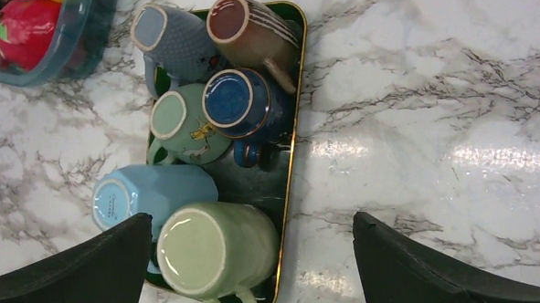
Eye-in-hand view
Prompt: In the picture, does the path from the dark gold-rimmed tray @ (261,185) to the grey-blue mug @ (173,38) go down or up?
Response: up

Prompt: Taking the dark gold-rimmed tray @ (261,185) as the fixed target, in which direction, right or left, must the grey-blue mug @ (173,38) travel within the frame?
Response: right

Prompt: To get the dark blue mug @ (246,105) to the dark gold-rimmed tray @ (261,185), which way does it have to go in the frame: down or up?
Response: down

Prompt: where is the dark blue mug @ (246,105) relative to the mint mug @ (181,128) in camera left/right, up/down, forward/back terms? (Unit: cm) No need to be exact.
Response: right by 7, up by 1, back by 5

